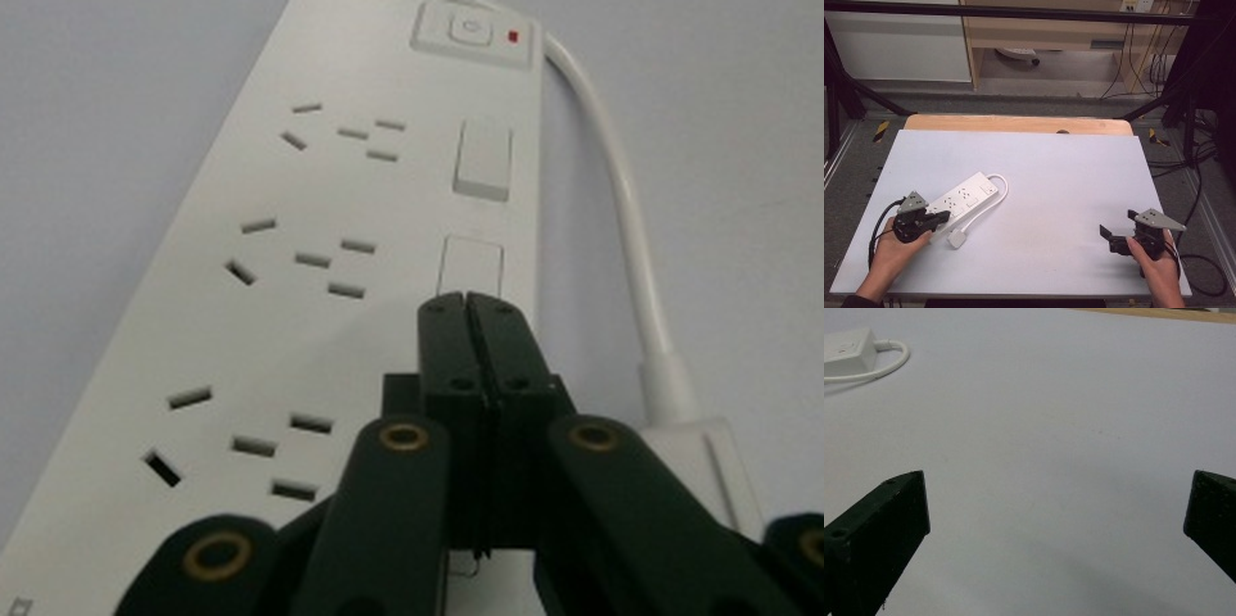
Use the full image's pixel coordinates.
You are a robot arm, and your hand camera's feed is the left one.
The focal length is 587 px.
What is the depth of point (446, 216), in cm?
14.2
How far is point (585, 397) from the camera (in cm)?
14.7
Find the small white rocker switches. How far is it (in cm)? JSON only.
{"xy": [481, 157], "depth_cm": 15.5}
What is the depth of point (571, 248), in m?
0.174
